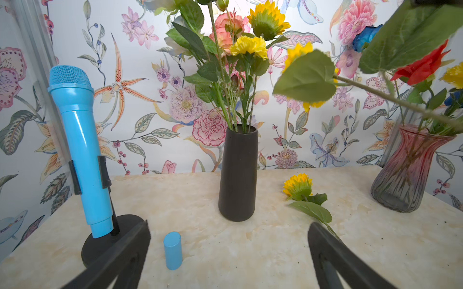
The gap between the jaw tips and the small blue cylinder is about 24.4 cm.
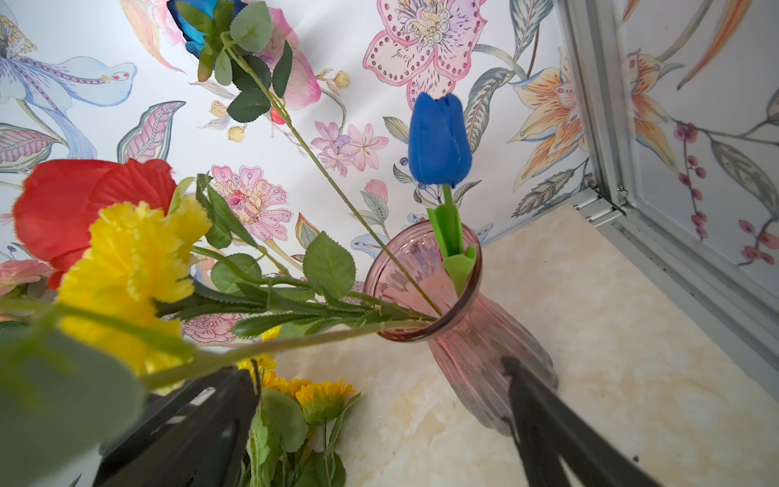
The gap between the jaw tips and the yellow pompom flower at pixel (125, 269) is about 9.5 cm.
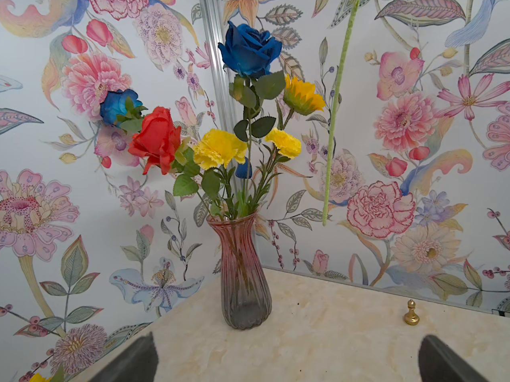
The gap between the jaw tips and the pink vase is about 43.9 cm.
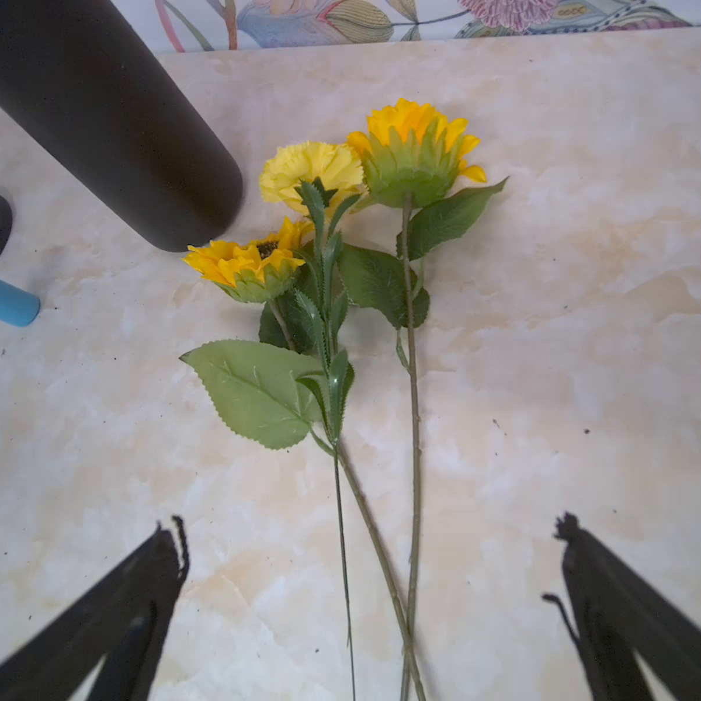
The gap between the jaw tips and the yellow flowers at pixel (416, 151) is about 21.9 cm.
